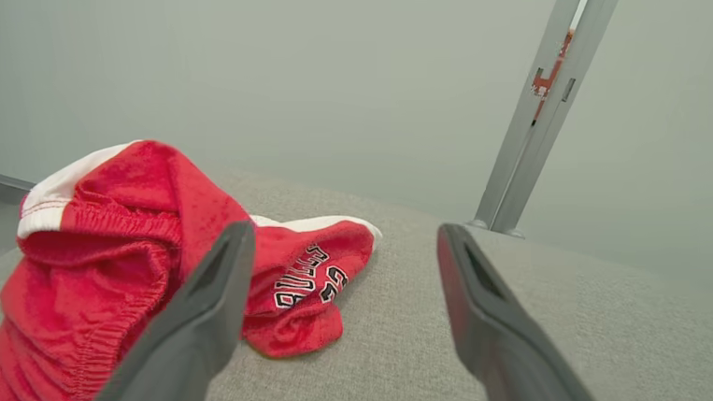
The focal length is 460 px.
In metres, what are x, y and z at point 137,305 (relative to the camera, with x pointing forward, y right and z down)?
(0.212, -0.104, 0.050)

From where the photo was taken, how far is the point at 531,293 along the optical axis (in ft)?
1.246

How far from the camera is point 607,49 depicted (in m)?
0.678

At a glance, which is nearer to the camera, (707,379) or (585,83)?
(707,379)

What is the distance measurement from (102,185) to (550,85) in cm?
65.6

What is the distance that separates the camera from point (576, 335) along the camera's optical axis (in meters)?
0.340

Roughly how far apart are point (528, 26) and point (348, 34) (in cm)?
26.3

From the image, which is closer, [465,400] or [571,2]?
[465,400]

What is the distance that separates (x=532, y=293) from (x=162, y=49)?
0.687m

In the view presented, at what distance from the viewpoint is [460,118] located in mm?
745

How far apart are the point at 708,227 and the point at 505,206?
32.1cm

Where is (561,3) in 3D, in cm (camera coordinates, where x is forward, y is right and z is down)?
(66.2, 28.7, -27.7)

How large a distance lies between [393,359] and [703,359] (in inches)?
9.77

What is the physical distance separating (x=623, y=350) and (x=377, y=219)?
22.4 cm

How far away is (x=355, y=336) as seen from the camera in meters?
0.290

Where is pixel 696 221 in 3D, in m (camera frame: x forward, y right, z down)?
(0.759, 0.549, 0.035)

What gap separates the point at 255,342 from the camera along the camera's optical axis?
10.26 inches

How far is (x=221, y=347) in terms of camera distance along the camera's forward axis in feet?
0.269

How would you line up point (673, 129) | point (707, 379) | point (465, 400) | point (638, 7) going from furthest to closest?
point (673, 129), point (638, 7), point (707, 379), point (465, 400)

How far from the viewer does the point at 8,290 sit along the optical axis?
21.2cm

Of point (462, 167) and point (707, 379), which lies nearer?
point (707, 379)

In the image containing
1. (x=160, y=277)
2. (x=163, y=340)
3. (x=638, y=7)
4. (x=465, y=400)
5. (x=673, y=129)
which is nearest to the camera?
(x=163, y=340)

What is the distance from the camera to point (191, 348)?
0.074 m
